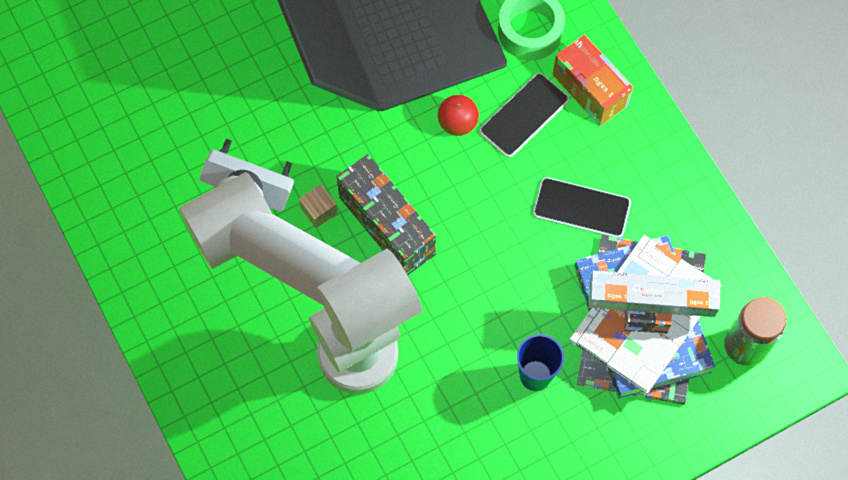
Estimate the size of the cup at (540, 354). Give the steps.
True size ≈ 8.7 cm
Edge pixels: (540, 334), (540, 390)
Apparent size = 390 − 334 = 56 px
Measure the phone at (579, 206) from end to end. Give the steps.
True size ≈ 14.5 cm
Edge pixels: (537, 196), (626, 218)
Apparent size = √((626 − 537)² + (218 − 196)²) = 92 px
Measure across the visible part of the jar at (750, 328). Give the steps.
True size ≈ 6.8 cm
Edge pixels: (735, 318), (774, 344)
Apparent size = √((774 − 735)² + (344 − 318)²) = 47 px
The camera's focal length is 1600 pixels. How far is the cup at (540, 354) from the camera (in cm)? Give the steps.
Depth = focal length × true size ÷ apparent size = 1600 × 8.7 ÷ 56 = 248.6 cm
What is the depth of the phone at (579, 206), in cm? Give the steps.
Depth = focal length × true size ÷ apparent size = 1600 × 14.5 ÷ 92 = 252.2 cm
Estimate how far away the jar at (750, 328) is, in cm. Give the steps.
Depth = focal length × true size ÷ apparent size = 1600 × 6.8 ÷ 47 = 231.5 cm
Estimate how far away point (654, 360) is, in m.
2.420
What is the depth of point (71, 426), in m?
3.176
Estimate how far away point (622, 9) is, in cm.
349.7
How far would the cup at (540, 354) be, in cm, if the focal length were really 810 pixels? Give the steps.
Depth = focal length × true size ÷ apparent size = 810 × 8.7 ÷ 56 = 125.8 cm
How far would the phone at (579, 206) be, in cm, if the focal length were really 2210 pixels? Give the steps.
Depth = focal length × true size ÷ apparent size = 2210 × 14.5 ÷ 92 = 348.3 cm
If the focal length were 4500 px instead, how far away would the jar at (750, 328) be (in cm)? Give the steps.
Depth = focal length × true size ÷ apparent size = 4500 × 6.8 ÷ 47 = 651.1 cm
